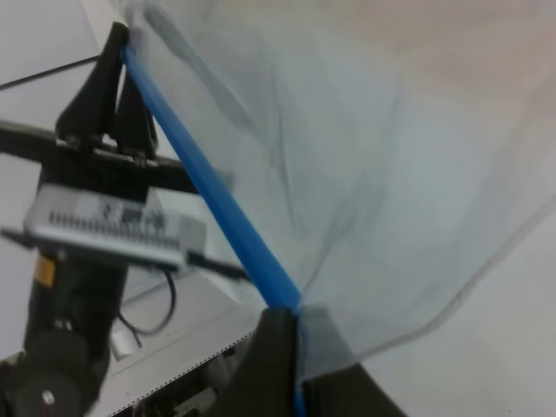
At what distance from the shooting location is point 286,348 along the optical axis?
9.6 cm

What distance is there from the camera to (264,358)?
93mm

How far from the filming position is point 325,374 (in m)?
0.088

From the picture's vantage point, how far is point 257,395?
3.24 inches

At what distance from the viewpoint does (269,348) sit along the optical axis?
3.77 inches

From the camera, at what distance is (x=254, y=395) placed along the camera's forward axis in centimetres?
8.2

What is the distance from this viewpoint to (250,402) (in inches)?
3.16

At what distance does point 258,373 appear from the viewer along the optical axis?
8.8cm
